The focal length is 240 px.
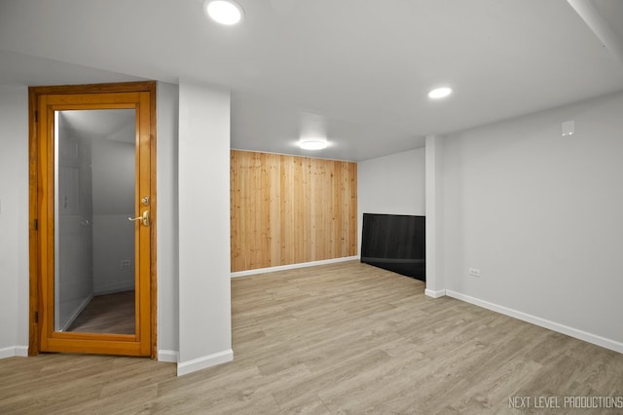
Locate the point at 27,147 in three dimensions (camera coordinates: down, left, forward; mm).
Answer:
(-488, 2312, 1953)

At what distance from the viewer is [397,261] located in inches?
176

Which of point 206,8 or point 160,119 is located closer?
point 206,8

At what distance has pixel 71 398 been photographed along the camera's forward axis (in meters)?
1.52

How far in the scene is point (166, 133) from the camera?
1913 mm

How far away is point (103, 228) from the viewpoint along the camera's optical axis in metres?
2.06

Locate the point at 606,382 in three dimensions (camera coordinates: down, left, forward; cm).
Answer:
(122, -206, 167)

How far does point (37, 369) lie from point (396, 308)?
326cm

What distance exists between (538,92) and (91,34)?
3.17 m

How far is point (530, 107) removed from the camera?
233cm

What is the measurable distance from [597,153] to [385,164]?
9.88 feet

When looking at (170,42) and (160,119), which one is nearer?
(170,42)

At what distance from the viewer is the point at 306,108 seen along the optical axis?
2408mm

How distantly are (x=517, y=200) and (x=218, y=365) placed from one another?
335cm

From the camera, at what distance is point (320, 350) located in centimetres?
207

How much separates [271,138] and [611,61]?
3330 millimetres

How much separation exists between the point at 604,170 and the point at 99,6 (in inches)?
147

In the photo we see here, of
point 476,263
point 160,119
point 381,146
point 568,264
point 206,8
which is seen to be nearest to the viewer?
point 206,8

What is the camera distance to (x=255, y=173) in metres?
4.49

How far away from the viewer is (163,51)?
146cm

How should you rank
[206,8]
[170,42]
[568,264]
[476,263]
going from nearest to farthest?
[206,8] < [170,42] < [568,264] < [476,263]

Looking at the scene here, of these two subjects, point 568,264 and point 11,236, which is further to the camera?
point 568,264

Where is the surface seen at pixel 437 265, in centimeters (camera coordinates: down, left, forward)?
(79, -172, 328)
